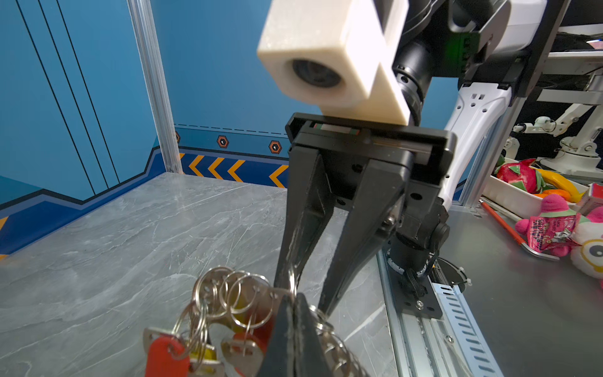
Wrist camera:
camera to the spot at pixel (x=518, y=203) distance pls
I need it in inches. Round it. Maybe 22in.
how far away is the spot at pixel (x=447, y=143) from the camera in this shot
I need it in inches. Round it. Maybe 4in.
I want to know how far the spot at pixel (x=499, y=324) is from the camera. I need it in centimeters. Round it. The camera is 33cm from the spot at pixel (x=499, y=324).
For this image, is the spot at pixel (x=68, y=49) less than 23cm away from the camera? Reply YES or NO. NO
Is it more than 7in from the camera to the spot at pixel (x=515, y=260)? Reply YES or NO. YES
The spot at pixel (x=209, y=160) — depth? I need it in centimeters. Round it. It's about 80cm away.
